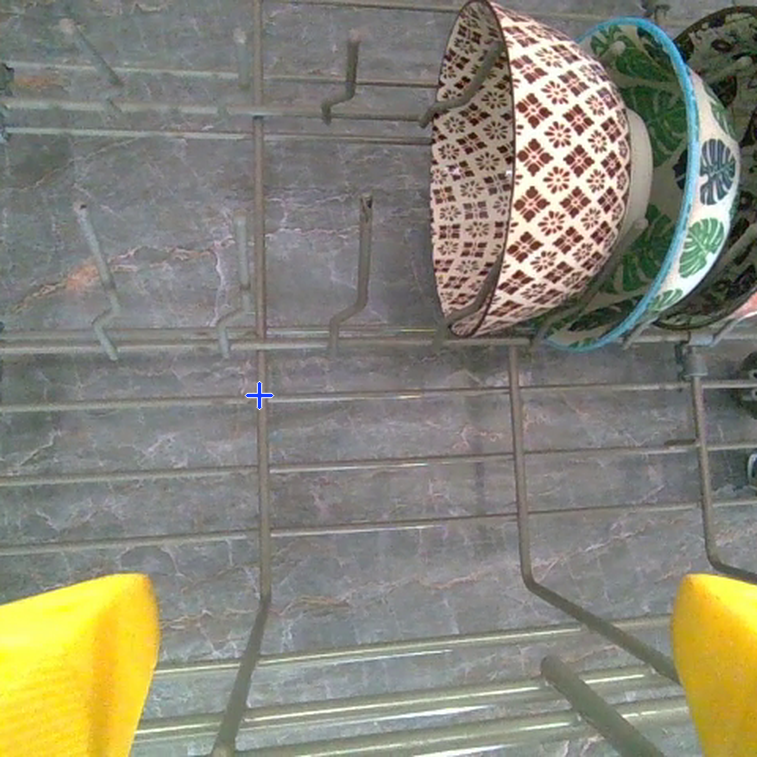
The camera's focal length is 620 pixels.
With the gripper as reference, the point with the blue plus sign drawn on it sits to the left.
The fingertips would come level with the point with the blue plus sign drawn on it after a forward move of 0.156 metres.
